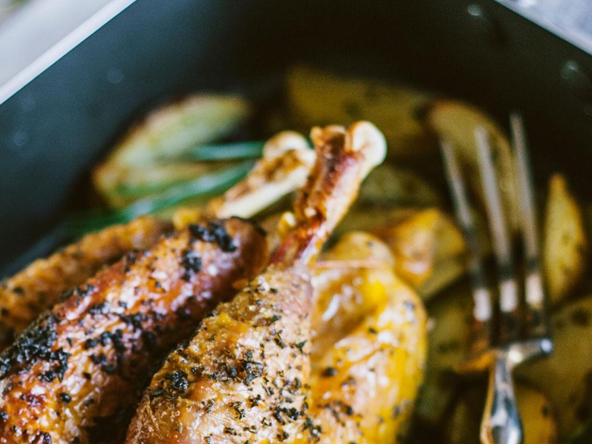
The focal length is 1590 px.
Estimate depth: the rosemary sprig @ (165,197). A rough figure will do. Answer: Around 22 inches.
